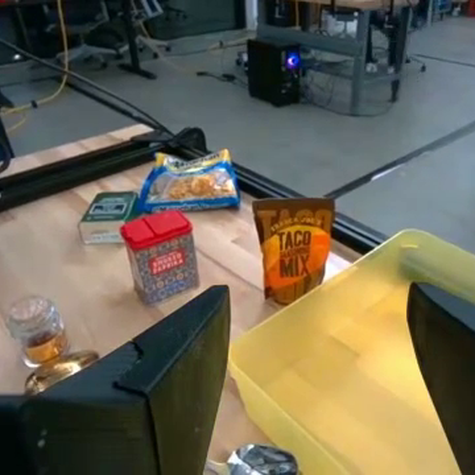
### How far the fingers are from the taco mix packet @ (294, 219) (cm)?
That's about 30.2 cm.

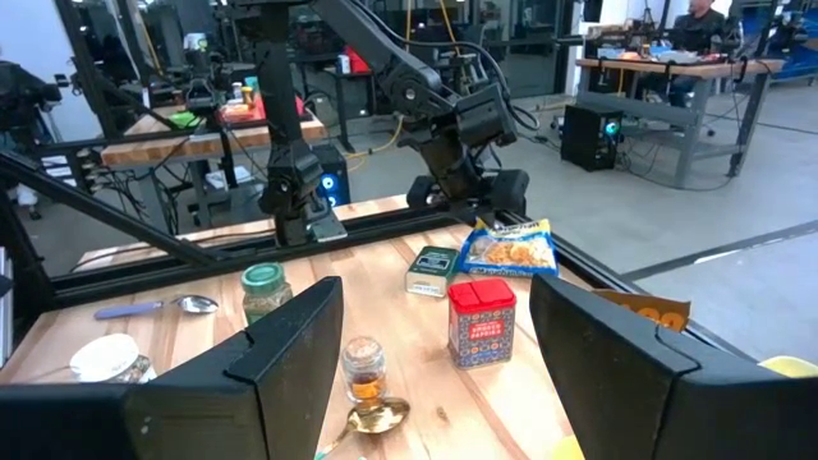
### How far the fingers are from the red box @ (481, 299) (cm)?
That's about 32.3 cm.

